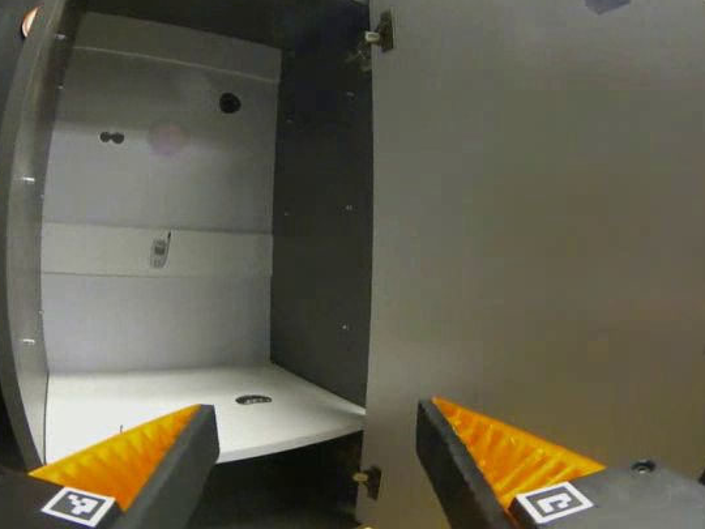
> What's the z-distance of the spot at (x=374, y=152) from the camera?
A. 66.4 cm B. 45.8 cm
B
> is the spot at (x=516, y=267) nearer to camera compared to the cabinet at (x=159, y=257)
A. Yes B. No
A
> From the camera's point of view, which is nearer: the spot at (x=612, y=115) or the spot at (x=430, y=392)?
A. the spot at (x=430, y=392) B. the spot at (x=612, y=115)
B
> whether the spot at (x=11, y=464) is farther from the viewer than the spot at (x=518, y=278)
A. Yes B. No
A
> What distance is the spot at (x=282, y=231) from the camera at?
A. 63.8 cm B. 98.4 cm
A
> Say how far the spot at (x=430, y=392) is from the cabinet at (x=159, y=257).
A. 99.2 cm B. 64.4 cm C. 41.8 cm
C
